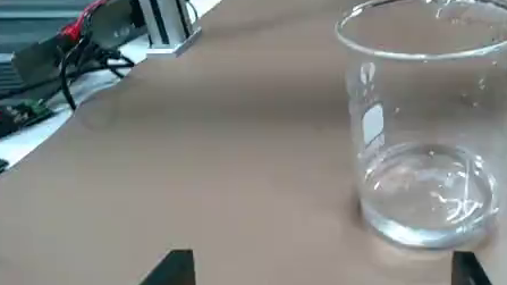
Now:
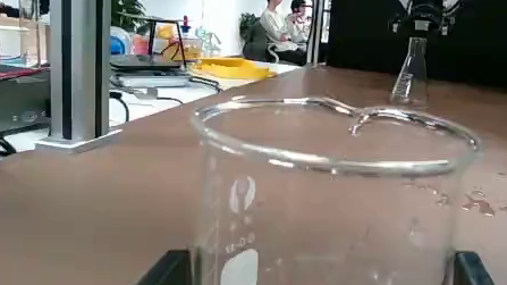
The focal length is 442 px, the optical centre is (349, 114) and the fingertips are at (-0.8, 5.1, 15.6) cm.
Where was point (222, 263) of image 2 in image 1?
[362, 117]
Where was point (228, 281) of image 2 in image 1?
[366, 127]
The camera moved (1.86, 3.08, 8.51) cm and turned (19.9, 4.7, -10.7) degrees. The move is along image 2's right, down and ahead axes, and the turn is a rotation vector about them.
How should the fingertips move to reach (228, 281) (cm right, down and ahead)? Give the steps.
In image 1: (366, 127)
Lens distortion: small
Corrected for the turn = (366, 127) rotated by (-19.9, -4.7, 10.7) degrees = (311, 288)
Disparity in x = 311 - 228 = 83 px
Pixels from centre = 311 - 349 = -38 px
Depth = (focal length × move right - pixels from centre × move ahead) / disparity = (442 × 1.86 - (-38) × 8.51) / 83 = (822.12 - (-323.38)) / 83 = 1145.5 / 83 = 13.8 cm
Right of the camera = (x - centre x) × depth / focal length = (228 - 349) × 13.8 / 442 = -3.8 cm
Down from the camera = (y - centre y) × depth / focal length = (281 - 114) × 13.8 / 442 = 5.2 cm
From the fingertips = (right, down, depth) - fingertips = (-3.8, 5.2, 13.8) - (-0.8, 5.1, 15.6) = (-3.0, 0.1, -1.8) cm
Between the fingers? maybe
